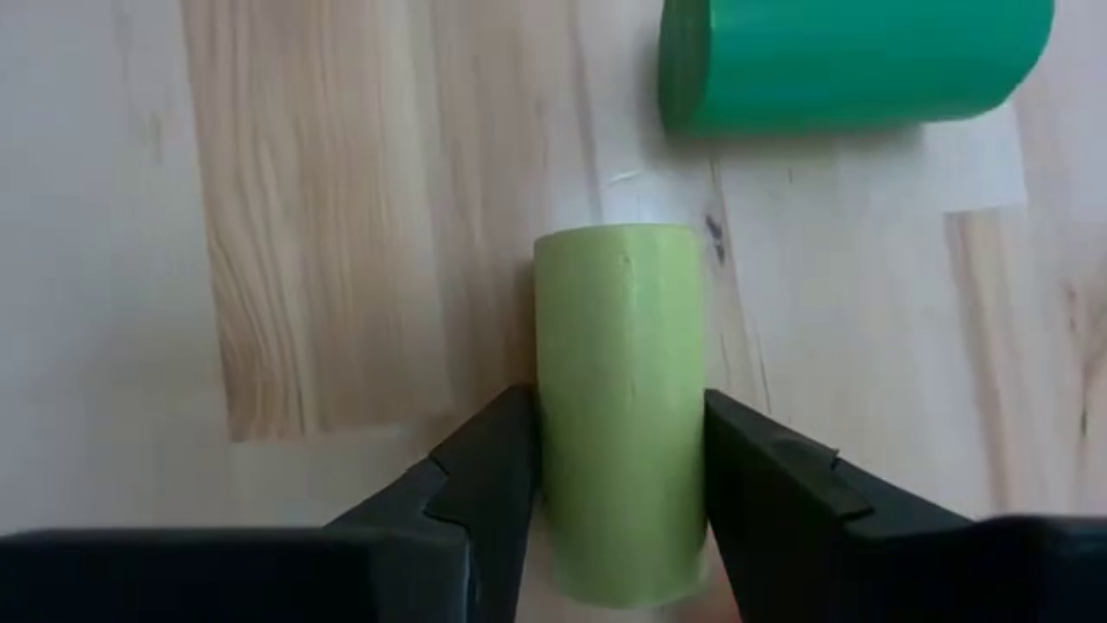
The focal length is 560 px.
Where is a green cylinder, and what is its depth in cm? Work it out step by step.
Position in the image: (774, 66)
Edges: (659, 67), (1031, 67)
Size in the image = 1031 − 659 = 372 px
Physical size ≈ 5.8 cm
Depth = focal length × physical size ÷ size in the image = 560 × 5.8 ÷ 372 = 8.7 cm
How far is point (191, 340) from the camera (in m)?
0.093
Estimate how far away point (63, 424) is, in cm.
9.2
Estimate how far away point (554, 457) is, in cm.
9.0
